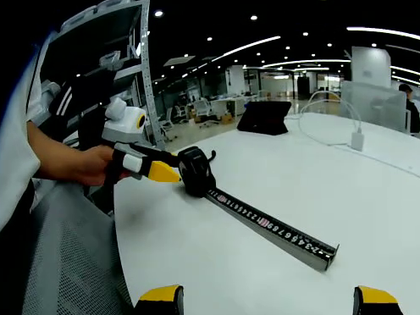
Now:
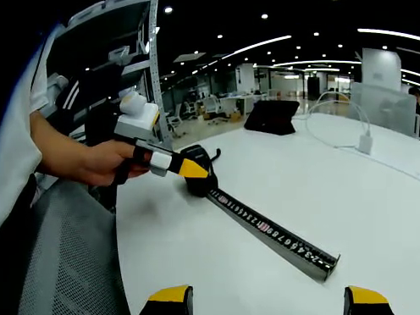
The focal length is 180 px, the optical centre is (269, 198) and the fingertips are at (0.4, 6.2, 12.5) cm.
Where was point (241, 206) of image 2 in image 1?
[240, 204]
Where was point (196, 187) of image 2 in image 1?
[194, 188]
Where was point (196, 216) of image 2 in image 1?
[196, 215]
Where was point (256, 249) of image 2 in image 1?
[256, 244]
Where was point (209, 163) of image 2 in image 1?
[207, 163]
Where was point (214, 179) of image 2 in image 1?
[212, 180]
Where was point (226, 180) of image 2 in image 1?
[224, 180]
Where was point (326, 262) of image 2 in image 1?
[326, 252]
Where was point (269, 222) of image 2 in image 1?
[269, 217]
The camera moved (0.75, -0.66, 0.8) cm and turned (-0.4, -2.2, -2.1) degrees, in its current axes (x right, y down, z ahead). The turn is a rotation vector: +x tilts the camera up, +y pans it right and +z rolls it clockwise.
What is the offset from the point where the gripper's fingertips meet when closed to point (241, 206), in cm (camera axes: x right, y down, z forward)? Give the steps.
Same point in image 1: (240, 204)
Lens distortion: small
With the camera's turn undone = (240, 204) rotated by (0.4, 2.2, 2.1) degrees = (247, 202)
Shift in x = 247 − 241 = 6 px, too small to triangulate
Estimated depth ≈ 26.7 cm
Right of the camera = (x − centre x) × depth ÷ focal length = (241 − 269) × 26.7 ÷ 180 = -4.2 cm
Down from the camera = (y − centre y) × depth ÷ focal length = (206 − 198) × 26.7 ÷ 180 = 1.2 cm
From the fingertips = (right, down, depth) − fingertips = (-4.2, 1.2, 26.7) − (0.4, 6.2, 12.5) = (-4.6, -5.0, 14.2) cm
Would the fingertips close on that exact spot? no
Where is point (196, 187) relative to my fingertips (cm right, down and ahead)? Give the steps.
Same point in image 1: (194, 188)
Lens distortion: small
With the camera's turn undone = (194, 188) rotated by (0.4, 2.2, 2.1) degrees = (202, 184)
Shift in x = 202 − 196 = 6 px, too small to triangulate
Estimated depth ≈ 30.9 cm
Right of the camera ≈ -13.5 cm
Down from the camera ≈ -2.1 cm
From the fingertips = (right, down, depth) − fingertips = (-13.5, -2.1, 30.9) − (0.4, 6.2, 12.5) = (-13.9, -8.3, 18.4) cm
Would the fingertips close on that exact spot? no
